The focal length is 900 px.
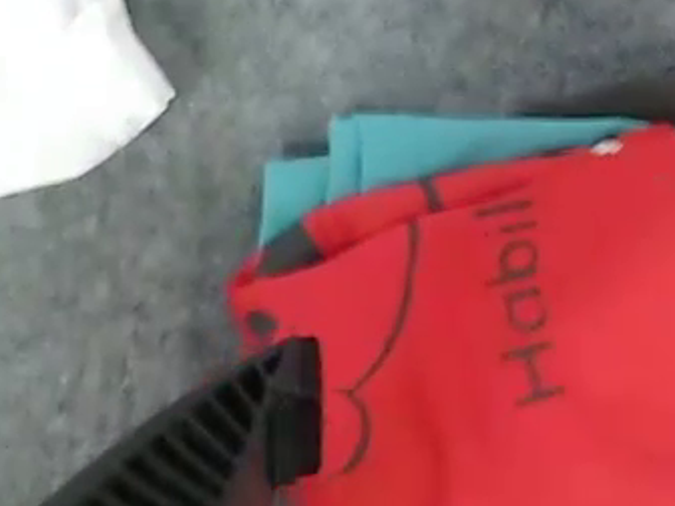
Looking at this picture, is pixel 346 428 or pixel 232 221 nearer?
pixel 346 428

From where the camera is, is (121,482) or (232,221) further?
(232,221)

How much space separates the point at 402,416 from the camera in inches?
9.98

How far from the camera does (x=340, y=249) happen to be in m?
0.259

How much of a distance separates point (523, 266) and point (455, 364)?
3.5 cm

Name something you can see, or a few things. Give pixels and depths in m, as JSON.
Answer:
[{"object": "folded red shirt", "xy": [581, 400], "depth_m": 0.264}, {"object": "teal shirt", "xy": [420, 147], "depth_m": 0.267}]

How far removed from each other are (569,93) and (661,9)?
47 millimetres

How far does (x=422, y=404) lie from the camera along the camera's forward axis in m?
0.255

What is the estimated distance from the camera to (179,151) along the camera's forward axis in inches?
11.25

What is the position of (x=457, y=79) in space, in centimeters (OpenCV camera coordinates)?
(4.0, -5.9, 30.2)

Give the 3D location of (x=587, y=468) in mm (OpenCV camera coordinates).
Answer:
(72, 62, 261)

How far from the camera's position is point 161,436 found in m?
0.108

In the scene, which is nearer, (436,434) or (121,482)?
(121,482)

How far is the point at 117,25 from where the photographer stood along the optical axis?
0.914 ft

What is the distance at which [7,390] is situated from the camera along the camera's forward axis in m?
0.282

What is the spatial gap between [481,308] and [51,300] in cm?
13.1

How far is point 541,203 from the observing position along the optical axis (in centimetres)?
26.0

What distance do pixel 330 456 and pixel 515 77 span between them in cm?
14.3
